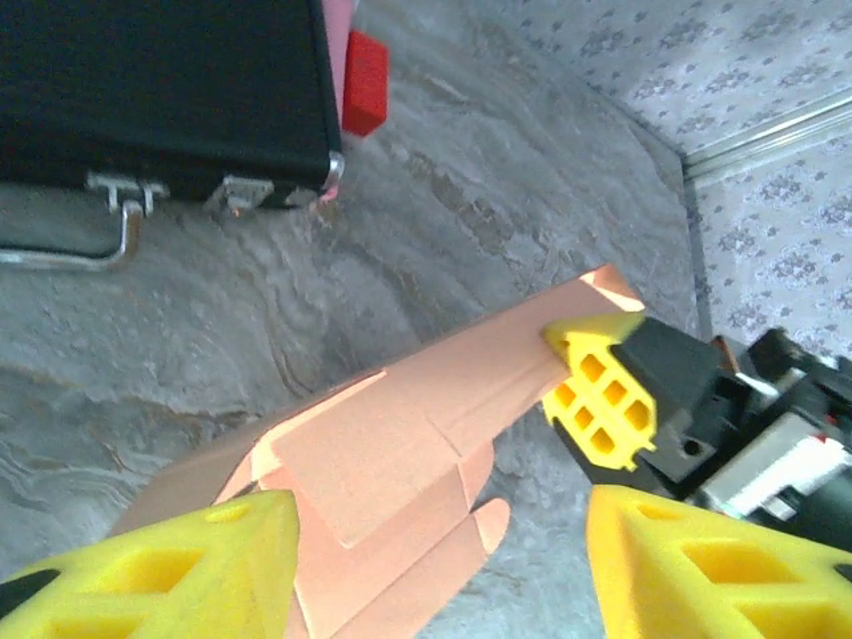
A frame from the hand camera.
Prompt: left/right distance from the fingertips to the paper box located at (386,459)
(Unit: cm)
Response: left by 1.5 cm

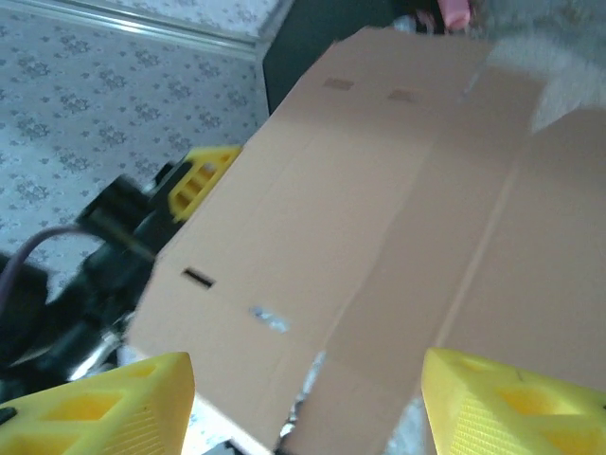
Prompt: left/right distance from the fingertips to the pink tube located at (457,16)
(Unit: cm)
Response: right by 13.5 cm

